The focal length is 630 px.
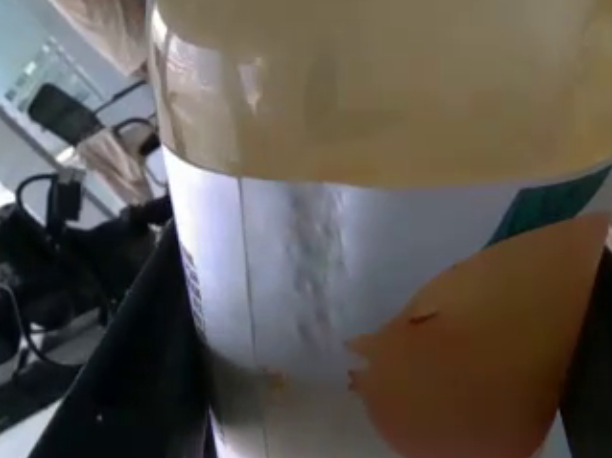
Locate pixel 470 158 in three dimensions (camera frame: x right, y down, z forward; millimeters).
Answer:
(18, -8, 67)

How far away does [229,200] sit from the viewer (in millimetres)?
75

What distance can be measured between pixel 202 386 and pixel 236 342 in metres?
0.017

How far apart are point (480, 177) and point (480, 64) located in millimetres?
12

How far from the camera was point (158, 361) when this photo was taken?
85mm

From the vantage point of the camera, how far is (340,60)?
0.067 m

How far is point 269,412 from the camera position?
3.45 inches

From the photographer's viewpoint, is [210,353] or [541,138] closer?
[541,138]

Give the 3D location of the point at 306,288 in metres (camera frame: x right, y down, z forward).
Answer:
(0.000, 0.007, 0.076)

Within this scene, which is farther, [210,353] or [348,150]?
[210,353]

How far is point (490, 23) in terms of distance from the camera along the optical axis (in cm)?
6.6

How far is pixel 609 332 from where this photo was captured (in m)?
0.087

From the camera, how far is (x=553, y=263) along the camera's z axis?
0.075 metres

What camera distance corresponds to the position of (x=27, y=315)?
1.955ft

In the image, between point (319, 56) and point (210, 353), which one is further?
point (210, 353)

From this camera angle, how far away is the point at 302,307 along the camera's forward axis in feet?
0.253

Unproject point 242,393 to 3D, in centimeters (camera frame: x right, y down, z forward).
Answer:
(-0.9, 2.3, 8.8)

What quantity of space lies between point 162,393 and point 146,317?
0.014 meters

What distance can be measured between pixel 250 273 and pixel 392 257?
18 millimetres

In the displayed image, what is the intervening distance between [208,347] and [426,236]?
38 millimetres

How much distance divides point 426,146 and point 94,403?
5.1 cm
